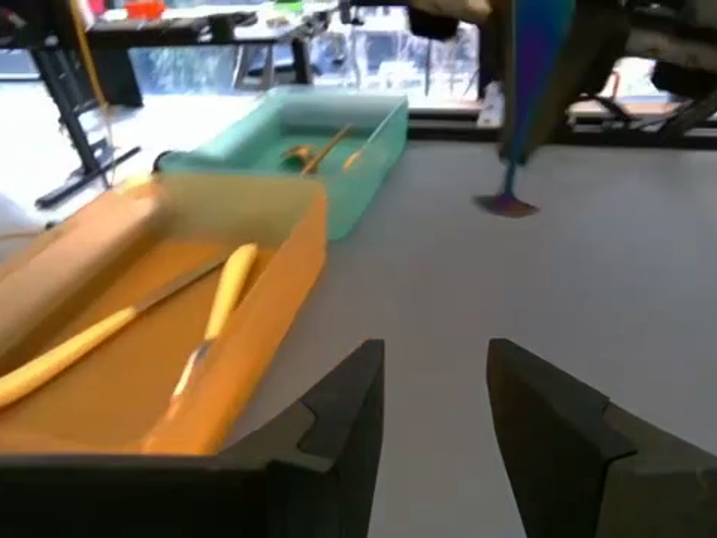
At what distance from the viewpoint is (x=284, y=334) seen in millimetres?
341

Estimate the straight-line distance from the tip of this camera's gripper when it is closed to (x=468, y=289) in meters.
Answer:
0.27

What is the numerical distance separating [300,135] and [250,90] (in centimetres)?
247.2

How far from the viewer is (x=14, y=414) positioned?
30.5 centimetres

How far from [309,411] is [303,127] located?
0.61m

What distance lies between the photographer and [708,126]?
0.53 metres

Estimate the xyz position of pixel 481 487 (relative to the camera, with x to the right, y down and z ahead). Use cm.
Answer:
(6.2, 11.0, 23.8)

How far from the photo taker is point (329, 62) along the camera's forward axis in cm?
236.2

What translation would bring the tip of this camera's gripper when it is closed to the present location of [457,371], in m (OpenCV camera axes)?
(0.046, 0.044, 0.193)

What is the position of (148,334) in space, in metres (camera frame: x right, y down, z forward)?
(-0.150, 0.047, 0.356)

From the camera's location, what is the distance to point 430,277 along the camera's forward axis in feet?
1.26

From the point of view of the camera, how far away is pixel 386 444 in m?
0.27

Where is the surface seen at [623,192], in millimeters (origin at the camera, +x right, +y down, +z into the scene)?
(263, -76, 463)

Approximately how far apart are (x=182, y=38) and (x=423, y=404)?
2019mm

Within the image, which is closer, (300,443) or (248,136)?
(300,443)

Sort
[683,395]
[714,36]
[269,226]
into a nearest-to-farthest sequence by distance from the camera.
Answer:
[714,36] < [683,395] < [269,226]

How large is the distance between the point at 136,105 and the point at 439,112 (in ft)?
11.48

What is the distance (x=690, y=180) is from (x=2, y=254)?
2.55m

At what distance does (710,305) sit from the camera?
325 mm

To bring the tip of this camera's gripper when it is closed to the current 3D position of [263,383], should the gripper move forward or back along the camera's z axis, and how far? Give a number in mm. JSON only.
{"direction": "forward", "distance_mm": 201}

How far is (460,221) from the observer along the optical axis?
17.52 inches

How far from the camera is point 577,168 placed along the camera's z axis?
1.684ft

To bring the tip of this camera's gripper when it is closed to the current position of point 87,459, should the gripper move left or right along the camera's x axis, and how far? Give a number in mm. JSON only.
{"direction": "left", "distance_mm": 37}

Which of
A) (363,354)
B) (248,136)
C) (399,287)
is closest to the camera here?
(363,354)

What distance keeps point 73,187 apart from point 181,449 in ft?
9.53

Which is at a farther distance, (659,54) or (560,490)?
(659,54)

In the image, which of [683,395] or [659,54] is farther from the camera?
[683,395]
